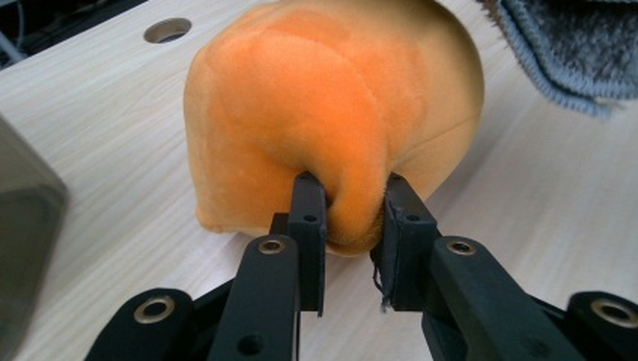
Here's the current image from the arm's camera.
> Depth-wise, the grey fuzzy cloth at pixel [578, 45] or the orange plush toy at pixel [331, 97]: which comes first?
the orange plush toy
